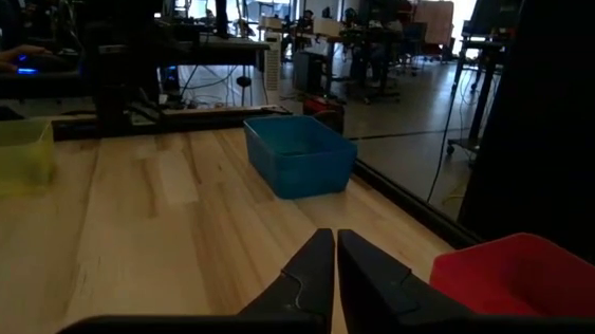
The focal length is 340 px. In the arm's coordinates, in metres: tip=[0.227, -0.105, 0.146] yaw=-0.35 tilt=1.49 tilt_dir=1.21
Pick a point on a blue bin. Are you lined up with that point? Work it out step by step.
Blue bin: pixel (301, 156)
Spot straight below the gripper: below the picture
Offset right in the picture ≈ -0.005 m
Offset up in the picture ≈ 0.327 m
Picture right, in the arm's axes = (cos(yaw), sin(yaw)) = (cos(-0.35), sin(-0.35)) = (0.939, -0.343)
Picture up, in the arm's axes = (-sin(yaw), cos(yaw)) = (0.343, 0.939)
Move = offset right × picture right + offset up × picture up = -0.005 × (0.939, -0.343) + 0.327 × (0.343, 0.939) = (0.107, 0.309) m
Target = tip + move = (0.227, -0.105) + (0.107, 0.309) = (0.334, 0.204) m
Distance to move = √(0.107² + 0.309²) = 0.327 m
Lined up (within 0.02 m)? 0.327 ≥ 0.02, so no
